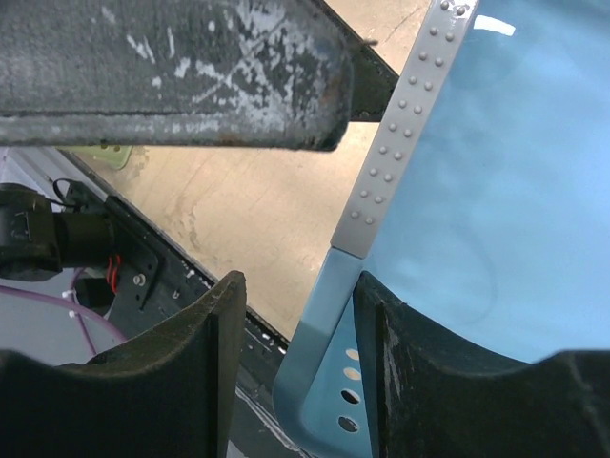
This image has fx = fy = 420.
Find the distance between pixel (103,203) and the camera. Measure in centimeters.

49.9 cm.

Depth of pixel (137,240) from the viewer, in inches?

18.2 in.

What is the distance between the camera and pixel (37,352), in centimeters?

58.1 cm.

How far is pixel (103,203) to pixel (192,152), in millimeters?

149 mm.

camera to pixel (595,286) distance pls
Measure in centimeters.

21.9 cm.

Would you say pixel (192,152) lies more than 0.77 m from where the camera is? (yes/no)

No.

